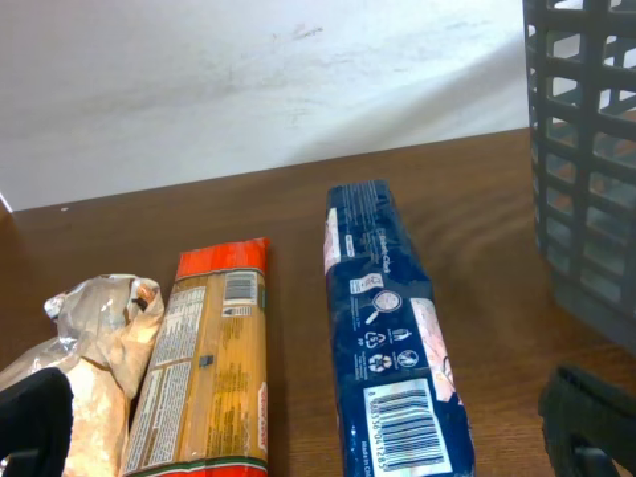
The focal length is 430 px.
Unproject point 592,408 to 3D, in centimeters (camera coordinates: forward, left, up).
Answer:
(7.6, -5.0, -3.1)

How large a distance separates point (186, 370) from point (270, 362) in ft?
0.205

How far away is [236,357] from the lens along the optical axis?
304mm

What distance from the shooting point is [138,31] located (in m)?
0.542

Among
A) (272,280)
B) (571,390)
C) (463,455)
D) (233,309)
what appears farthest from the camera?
(272,280)

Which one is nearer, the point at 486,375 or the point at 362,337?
the point at 362,337

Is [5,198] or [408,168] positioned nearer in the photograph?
[408,168]

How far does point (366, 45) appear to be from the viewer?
54.0 cm

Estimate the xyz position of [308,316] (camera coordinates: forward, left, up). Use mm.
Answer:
(361, 8, -65)

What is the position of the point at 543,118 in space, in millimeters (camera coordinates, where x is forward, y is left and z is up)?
(239, -128, 68)

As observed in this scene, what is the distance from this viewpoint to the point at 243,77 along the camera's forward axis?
22.38 inches

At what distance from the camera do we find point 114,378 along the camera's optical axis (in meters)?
0.301

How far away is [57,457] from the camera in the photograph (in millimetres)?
91

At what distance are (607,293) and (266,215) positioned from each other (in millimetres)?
360

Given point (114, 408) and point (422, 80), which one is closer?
point (114, 408)

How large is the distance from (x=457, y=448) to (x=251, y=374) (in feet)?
0.516

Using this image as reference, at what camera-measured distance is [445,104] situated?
22.72 inches

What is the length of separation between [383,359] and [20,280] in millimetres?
479

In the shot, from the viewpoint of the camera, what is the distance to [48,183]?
2.198 ft

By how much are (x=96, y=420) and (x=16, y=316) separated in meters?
0.248

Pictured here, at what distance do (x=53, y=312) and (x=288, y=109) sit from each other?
374 mm

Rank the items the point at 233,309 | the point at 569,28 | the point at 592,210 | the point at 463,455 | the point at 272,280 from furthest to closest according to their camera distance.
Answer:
1. the point at 272,280
2. the point at 233,309
3. the point at 592,210
4. the point at 569,28
5. the point at 463,455

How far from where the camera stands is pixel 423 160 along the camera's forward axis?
563 mm
